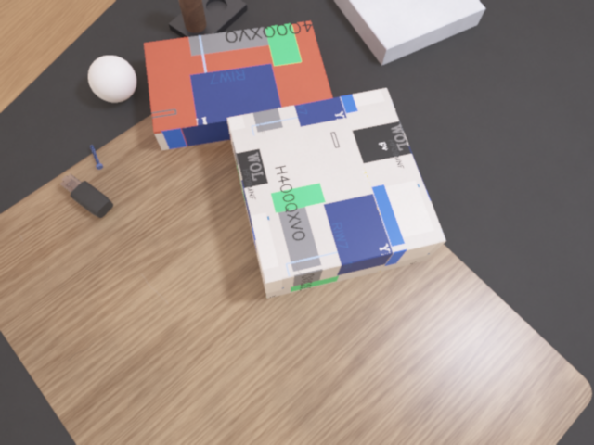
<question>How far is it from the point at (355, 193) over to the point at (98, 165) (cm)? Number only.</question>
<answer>22</answer>
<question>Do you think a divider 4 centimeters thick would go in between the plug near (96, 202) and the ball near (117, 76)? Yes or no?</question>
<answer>Yes</answer>
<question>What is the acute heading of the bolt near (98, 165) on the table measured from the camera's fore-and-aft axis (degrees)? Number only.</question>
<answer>32</answer>
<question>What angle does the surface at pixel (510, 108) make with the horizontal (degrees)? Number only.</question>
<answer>0</answer>
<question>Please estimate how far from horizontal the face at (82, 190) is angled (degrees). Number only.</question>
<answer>1</answer>
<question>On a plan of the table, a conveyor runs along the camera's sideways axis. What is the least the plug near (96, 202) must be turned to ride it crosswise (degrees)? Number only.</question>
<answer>59</answer>
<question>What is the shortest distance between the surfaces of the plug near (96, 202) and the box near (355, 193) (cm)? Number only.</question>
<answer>11</answer>
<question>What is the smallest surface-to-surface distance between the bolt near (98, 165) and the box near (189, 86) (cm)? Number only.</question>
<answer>5</answer>
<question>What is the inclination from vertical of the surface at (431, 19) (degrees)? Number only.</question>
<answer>90</answer>
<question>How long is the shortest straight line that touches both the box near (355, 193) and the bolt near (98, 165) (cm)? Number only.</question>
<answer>11</answer>
